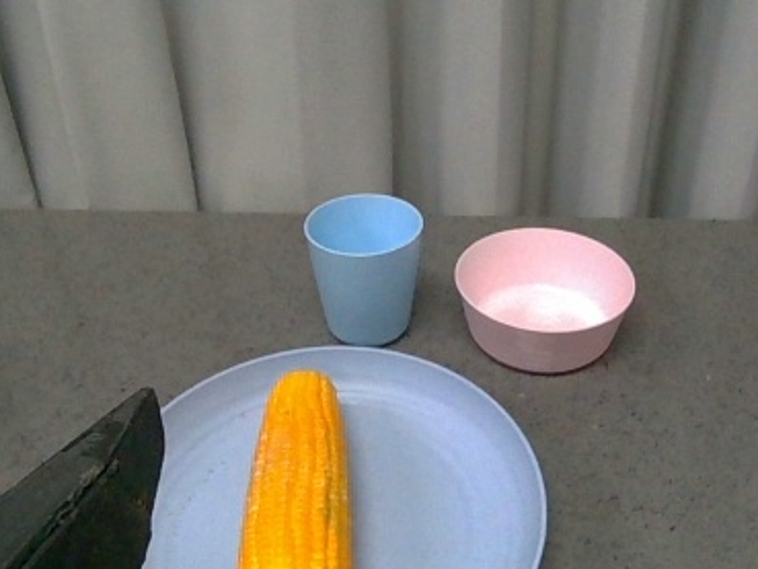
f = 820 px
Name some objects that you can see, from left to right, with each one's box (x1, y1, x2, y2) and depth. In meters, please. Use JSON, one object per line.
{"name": "blue cup", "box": [304, 193, 423, 345], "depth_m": 0.570}
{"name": "pink bowl", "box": [454, 228, 637, 374], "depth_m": 0.588}

